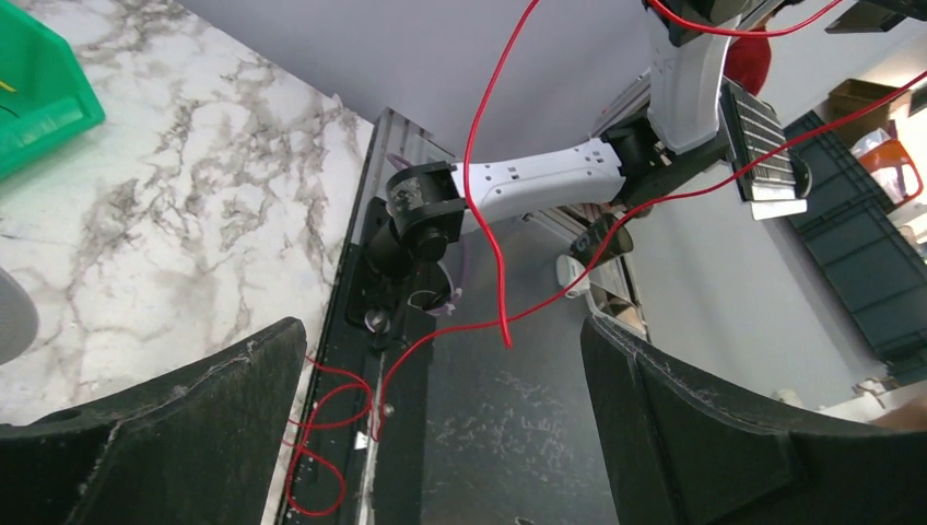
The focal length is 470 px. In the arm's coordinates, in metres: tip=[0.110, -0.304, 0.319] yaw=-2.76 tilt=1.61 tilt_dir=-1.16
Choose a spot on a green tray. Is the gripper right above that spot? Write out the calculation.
Green tray: at (53, 108)
Going straight down, the gripper lands: below the image
Error right in the image ≈ -0.223 m
Error up in the image ≈ 0.265 m
Image right, in the arm's axes = (cos(yaw), sin(yaw)) = (cos(-2.76), sin(-2.76)) = (-0.928, -0.372)
Image up, in the arm's axes = (-sin(yaw), cos(yaw)) = (0.372, -0.928)
Move = error right × image right + error up × image up = -0.223 × (-0.928, -0.372) + 0.265 × (0.372, -0.928) = (0.306, -0.163) m
Target = tip + move = (0.110, -0.304) + (0.306, -0.163) = (0.416, -0.467) m
Distance to move = √(0.306² + (-0.163)²) = 0.347 m
Lined up (within 0.02 m)? 0.347 ≥ 0.02, so no
